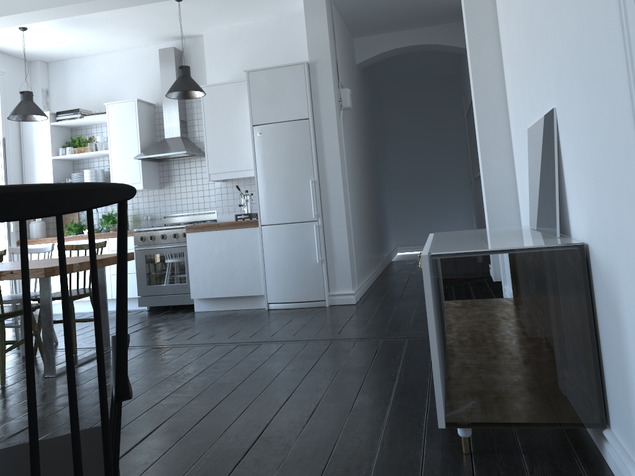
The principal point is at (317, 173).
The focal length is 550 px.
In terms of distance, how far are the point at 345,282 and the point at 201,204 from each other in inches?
84.1

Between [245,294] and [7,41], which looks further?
[7,41]

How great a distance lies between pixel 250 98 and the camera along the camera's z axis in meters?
5.44

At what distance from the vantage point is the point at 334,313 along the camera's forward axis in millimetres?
4821

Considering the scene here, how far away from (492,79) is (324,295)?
2.63m

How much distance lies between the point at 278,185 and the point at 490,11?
8.48 ft

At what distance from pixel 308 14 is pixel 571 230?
155 inches

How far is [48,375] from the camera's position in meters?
3.55

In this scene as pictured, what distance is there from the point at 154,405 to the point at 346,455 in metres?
1.23

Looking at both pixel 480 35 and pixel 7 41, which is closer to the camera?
pixel 480 35

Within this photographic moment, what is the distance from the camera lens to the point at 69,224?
6782mm

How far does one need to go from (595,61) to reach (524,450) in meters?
1.38

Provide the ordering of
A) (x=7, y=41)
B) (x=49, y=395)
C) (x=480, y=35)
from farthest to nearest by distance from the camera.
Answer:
1. (x=7, y=41)
2. (x=480, y=35)
3. (x=49, y=395)

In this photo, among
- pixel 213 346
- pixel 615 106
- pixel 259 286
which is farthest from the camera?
pixel 259 286

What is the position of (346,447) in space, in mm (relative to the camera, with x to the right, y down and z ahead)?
(114, 1064, 2118)

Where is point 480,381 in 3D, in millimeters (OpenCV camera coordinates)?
(2205, 2826, 7396)

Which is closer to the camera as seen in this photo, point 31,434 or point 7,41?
point 31,434

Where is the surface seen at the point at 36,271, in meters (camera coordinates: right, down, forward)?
(-1.77, 0.62, 3.44)

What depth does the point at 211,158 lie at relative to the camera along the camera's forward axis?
5.85 meters

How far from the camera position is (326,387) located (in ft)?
9.33

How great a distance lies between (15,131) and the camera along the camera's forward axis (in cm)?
653

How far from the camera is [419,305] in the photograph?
15.8 ft

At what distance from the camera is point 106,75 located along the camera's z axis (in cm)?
678
